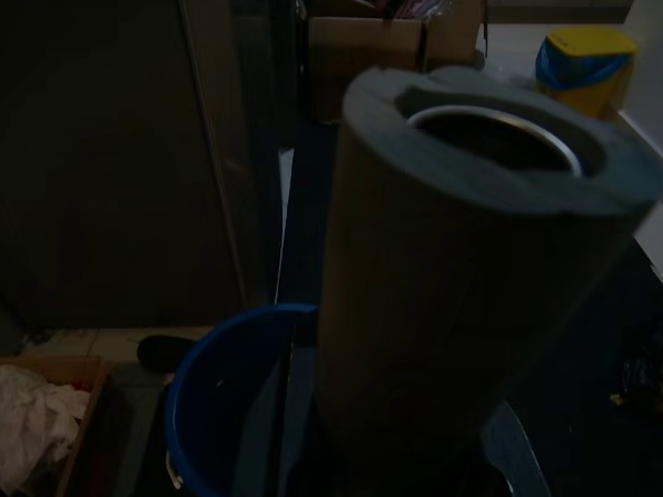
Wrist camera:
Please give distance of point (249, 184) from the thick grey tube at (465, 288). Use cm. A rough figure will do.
The Euclidean distance from point (249, 184) to the thick grey tube at (465, 288) measures 67 cm.
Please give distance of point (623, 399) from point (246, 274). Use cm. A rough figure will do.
The Euclidean distance from point (623, 399) to point (246, 274) measures 73 cm.
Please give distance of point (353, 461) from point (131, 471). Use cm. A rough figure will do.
The Euclidean distance from point (353, 461) to point (131, 471) measures 85 cm.
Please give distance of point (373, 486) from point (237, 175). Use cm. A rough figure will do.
The Euclidean distance from point (373, 486) to point (237, 175) measures 65 cm.
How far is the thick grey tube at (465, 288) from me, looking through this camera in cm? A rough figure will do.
In camera coordinates, the thick grey tube at (465, 288) has a depth of 4 cm.
